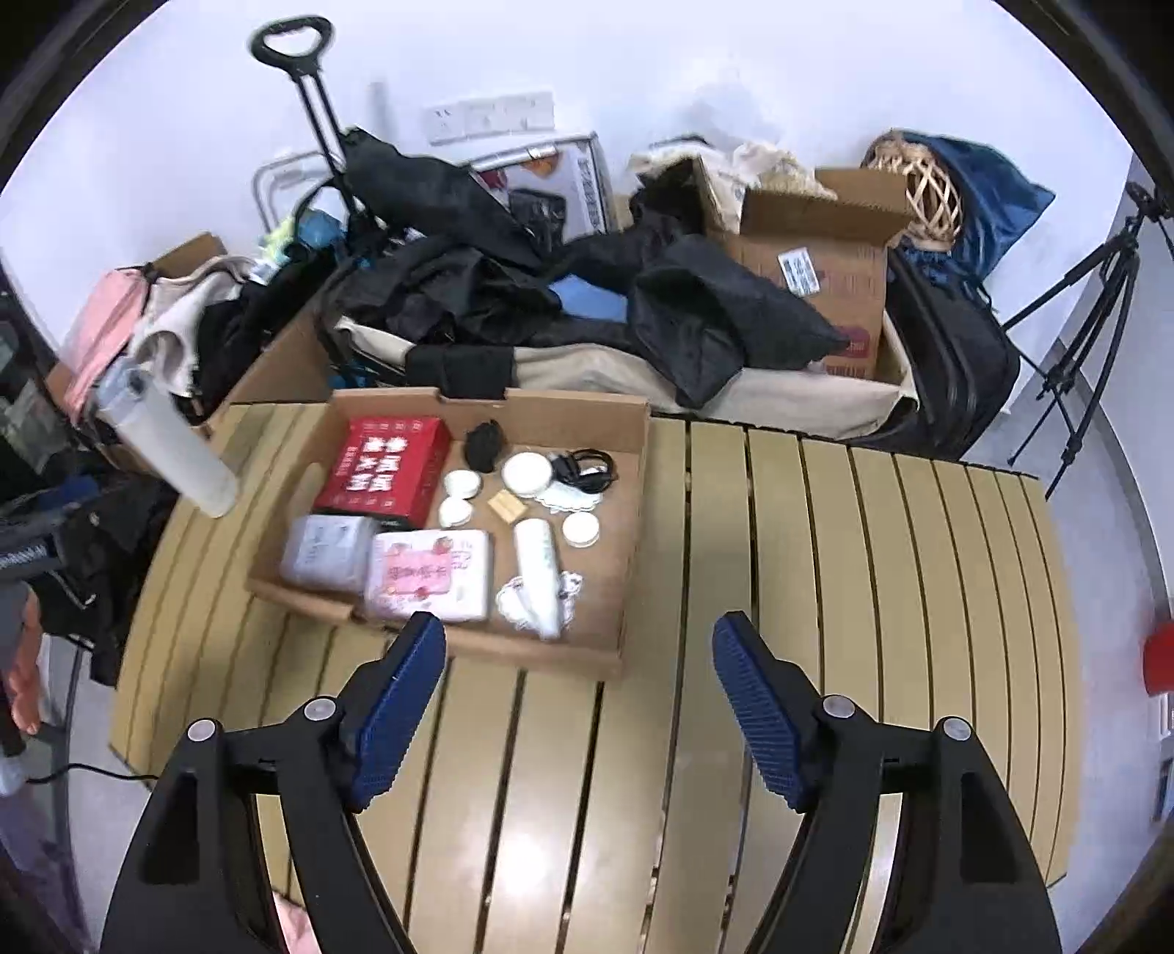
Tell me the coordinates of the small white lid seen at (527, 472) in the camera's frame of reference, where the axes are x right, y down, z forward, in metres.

-0.046, -0.022, 0.391

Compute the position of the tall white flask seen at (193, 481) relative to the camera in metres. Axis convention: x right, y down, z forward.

-0.429, -0.017, 0.362

